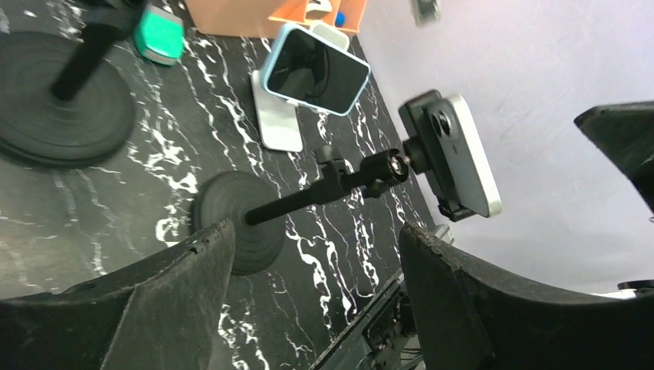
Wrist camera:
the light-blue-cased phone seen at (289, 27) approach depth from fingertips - 251 mm
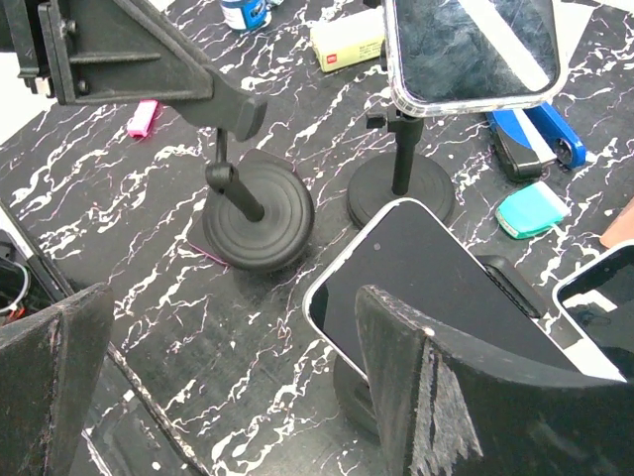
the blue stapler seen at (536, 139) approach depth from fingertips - 274 mm
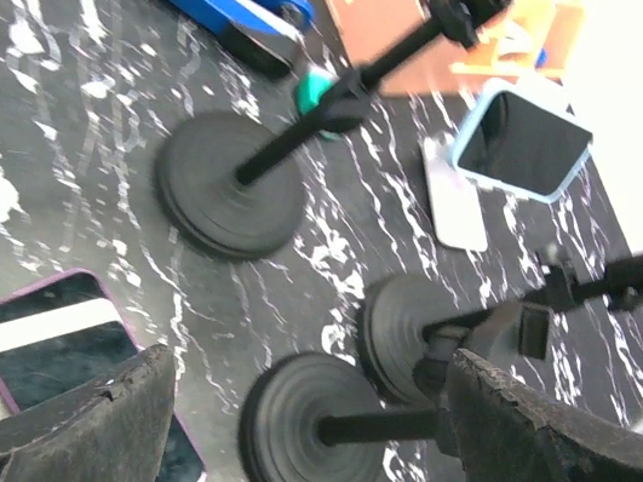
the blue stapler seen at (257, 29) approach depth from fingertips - 332 mm
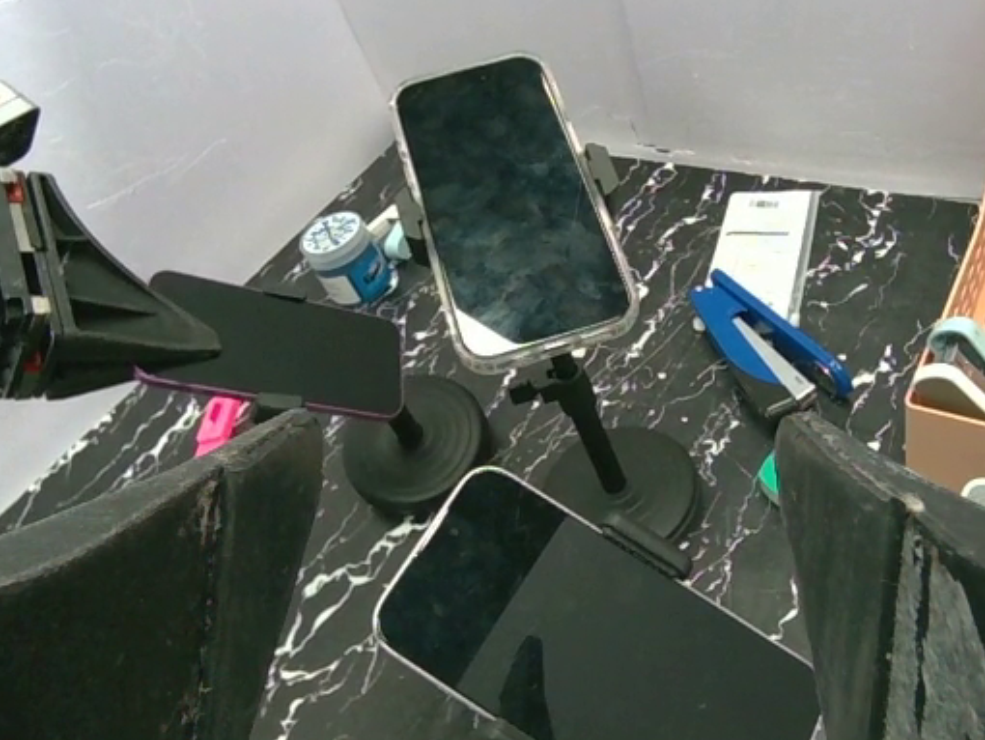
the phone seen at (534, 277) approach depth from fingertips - 150 mm
